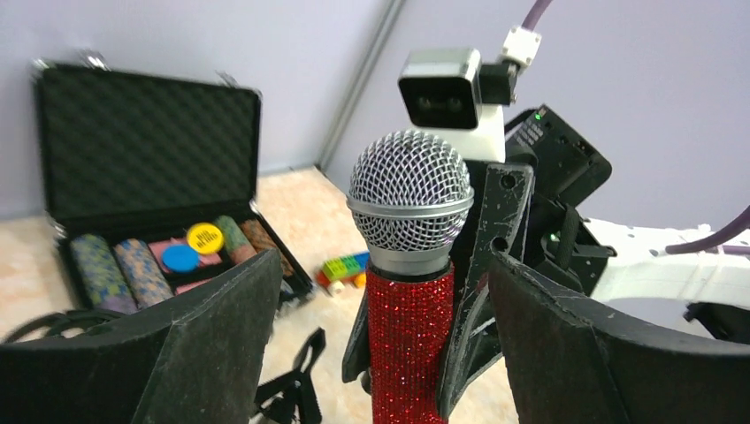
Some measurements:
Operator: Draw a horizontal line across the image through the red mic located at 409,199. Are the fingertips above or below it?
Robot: below
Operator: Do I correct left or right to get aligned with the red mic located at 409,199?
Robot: right
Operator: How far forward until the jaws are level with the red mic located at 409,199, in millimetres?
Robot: about 12 mm
